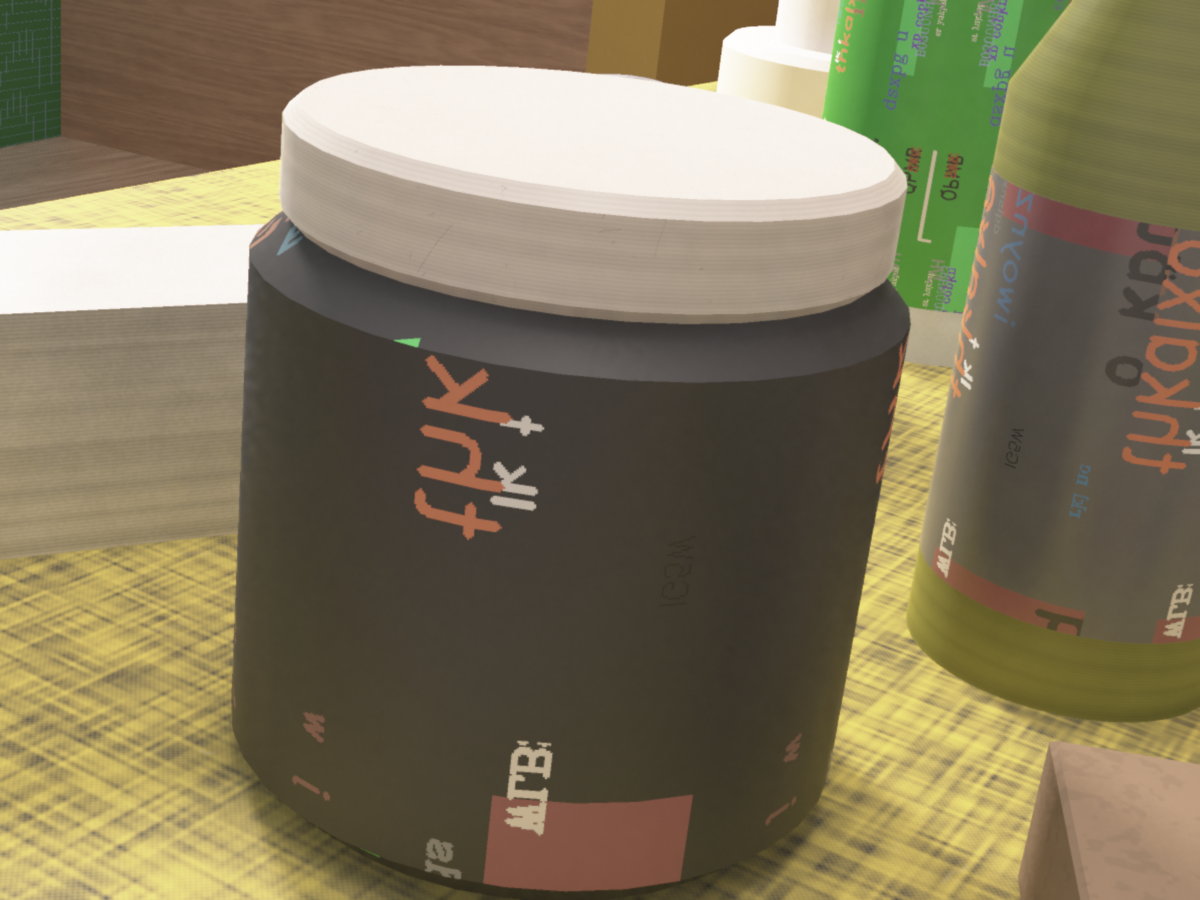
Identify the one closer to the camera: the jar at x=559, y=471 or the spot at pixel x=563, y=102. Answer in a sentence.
Measured from the camera, the closer of the jar at x=559, y=471 and the spot at pixel x=563, y=102 is the jar at x=559, y=471.
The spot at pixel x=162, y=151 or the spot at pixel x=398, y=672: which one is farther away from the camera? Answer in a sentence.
Comparing how far the spot at pixel x=162, y=151 and the spot at pixel x=398, y=672 are from the camera, the farther is the spot at pixel x=162, y=151.
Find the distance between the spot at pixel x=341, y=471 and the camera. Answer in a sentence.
From the lens, the spot at pixel x=341, y=471 is about 215 millimeters away.
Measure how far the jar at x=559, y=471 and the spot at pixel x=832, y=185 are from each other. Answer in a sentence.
A string stretched from the jar at x=559, y=471 to the spot at pixel x=832, y=185 would measure 49 millimeters.
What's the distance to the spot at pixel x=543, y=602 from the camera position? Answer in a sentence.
The distance from the camera to the spot at pixel x=543, y=602 is 211 millimeters.
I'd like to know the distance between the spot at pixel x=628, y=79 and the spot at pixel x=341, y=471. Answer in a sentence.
The actual distance between the spot at pixel x=628, y=79 and the spot at pixel x=341, y=471 is close to 89 millimeters.
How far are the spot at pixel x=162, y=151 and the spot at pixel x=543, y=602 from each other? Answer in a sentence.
Measured in 3D, the distance from the spot at pixel x=162, y=151 to the spot at pixel x=543, y=602 is 4275 millimeters.
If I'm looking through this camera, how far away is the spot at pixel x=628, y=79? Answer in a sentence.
The spot at pixel x=628, y=79 sits 270 millimeters from the camera.
